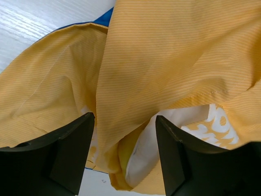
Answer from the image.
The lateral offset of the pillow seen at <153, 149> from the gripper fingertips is 3.0 centimeters right.
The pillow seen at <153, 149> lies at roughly 17.0 centimeters from the camera.
